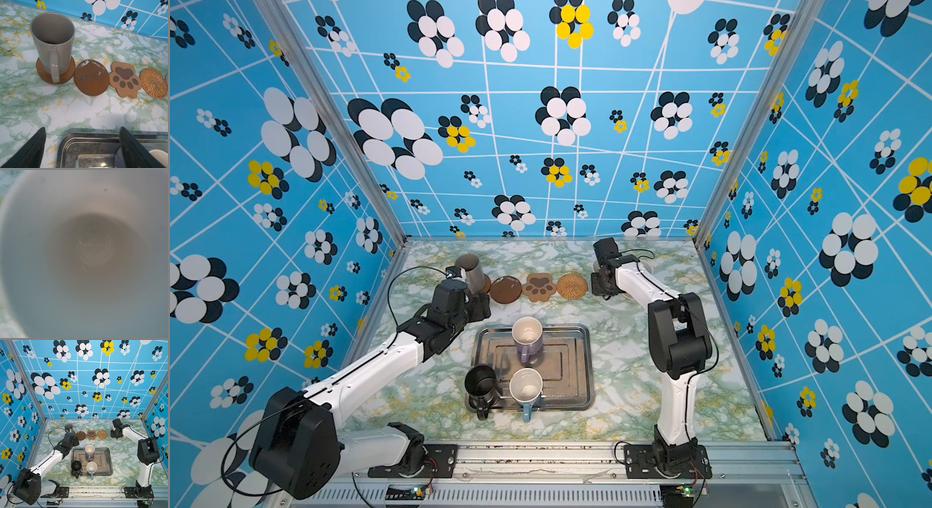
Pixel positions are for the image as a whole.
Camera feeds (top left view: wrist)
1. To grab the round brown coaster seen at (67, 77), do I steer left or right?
left
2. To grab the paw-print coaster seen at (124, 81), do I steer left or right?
right
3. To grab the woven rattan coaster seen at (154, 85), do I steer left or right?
right
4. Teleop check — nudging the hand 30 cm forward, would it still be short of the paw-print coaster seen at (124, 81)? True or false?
False.
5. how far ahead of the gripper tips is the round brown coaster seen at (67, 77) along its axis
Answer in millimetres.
178
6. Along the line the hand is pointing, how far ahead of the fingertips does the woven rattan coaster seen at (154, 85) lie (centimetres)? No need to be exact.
21
